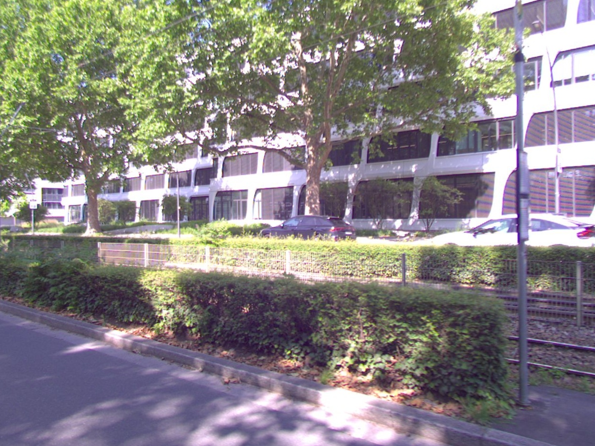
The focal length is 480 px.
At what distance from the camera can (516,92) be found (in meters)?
3.66

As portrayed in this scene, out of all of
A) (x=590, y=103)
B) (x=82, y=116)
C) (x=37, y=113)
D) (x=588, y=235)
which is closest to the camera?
(x=588, y=235)

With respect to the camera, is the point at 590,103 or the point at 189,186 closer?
the point at 590,103

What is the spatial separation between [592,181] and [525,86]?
3045 centimetres

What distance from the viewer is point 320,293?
1032 cm

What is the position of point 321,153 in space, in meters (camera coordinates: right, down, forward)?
(1.45, -4.12, 29.26)

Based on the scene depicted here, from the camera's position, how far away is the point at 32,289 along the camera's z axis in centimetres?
839

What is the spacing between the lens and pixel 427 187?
30.1 meters

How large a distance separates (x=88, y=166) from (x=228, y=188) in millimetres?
13734

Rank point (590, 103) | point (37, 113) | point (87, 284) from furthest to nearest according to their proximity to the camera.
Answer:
point (37, 113), point (590, 103), point (87, 284)

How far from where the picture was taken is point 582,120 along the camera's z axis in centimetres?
2991

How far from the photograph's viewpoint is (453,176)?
34.8 meters

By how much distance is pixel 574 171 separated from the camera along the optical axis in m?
30.3

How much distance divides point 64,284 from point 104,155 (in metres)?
36.4

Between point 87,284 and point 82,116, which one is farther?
point 82,116

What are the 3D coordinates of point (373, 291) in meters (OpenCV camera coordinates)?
(1.70, 1.49, 10.84)

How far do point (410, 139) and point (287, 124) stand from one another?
11.2m

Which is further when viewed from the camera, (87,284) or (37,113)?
(37,113)

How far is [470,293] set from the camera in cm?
952

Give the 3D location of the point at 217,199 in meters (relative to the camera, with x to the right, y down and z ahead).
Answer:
(-8.54, -2.48, 50.08)

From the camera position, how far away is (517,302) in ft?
29.9

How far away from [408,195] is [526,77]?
2788cm

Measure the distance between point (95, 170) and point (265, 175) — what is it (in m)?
15.7
